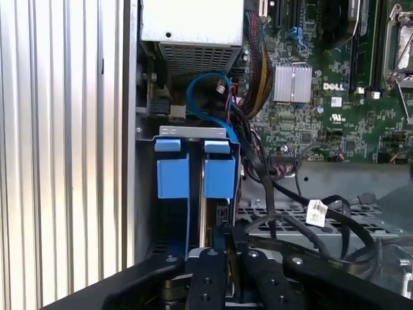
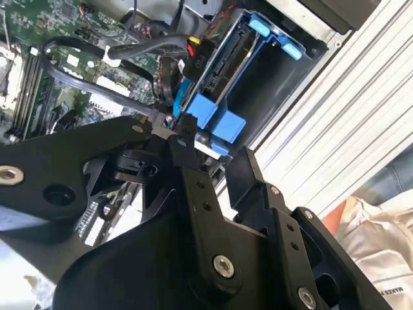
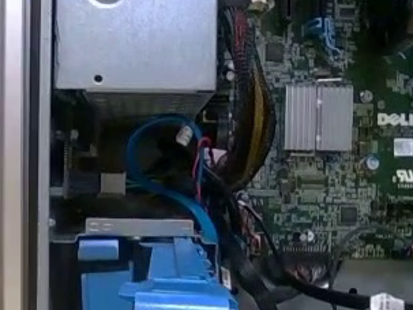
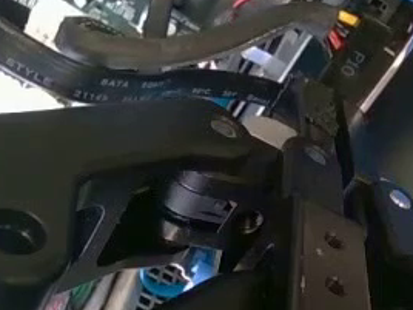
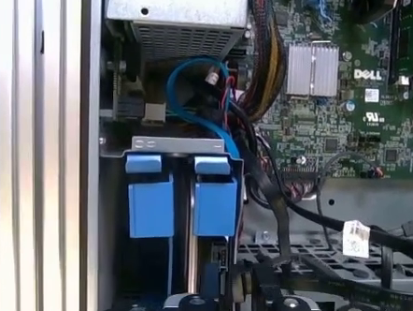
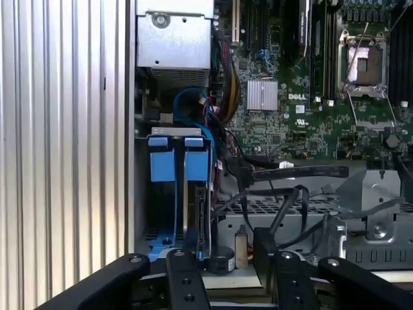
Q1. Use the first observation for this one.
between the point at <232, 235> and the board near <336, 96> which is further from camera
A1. I'd go with the board near <336, 96>.

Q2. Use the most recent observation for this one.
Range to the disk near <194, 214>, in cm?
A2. Roughly 24 centimeters from the viewpoint.

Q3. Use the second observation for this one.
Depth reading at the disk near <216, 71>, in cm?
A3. Roughly 21 centimeters.

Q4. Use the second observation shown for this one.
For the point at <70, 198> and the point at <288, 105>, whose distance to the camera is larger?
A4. The point at <288, 105> is the more distant one.

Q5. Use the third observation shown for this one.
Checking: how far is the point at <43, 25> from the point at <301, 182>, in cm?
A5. Close to 22 centimeters.

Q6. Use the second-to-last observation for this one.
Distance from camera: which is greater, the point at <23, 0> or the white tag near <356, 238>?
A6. Probably the point at <23, 0>.

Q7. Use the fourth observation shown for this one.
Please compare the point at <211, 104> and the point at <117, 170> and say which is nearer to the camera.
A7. The point at <117, 170>.

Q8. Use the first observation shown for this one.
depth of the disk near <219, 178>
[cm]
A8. 17 centimeters.

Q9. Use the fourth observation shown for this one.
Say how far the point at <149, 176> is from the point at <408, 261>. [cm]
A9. It comes to 4 centimeters.

